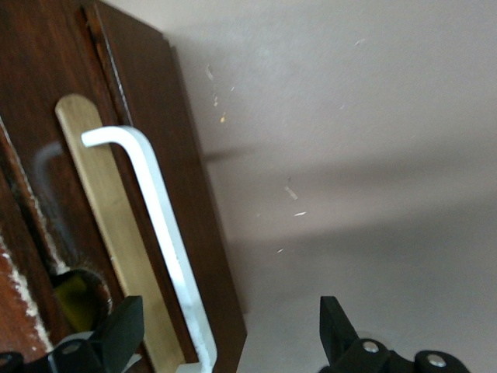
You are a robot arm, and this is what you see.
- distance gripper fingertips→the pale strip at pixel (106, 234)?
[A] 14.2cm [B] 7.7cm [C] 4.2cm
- [B]
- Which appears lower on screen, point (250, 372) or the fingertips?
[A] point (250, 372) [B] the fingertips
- [A]
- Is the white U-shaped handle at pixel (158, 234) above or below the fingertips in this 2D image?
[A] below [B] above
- [B]
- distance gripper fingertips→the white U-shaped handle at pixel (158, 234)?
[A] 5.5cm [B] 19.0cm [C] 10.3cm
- [A]
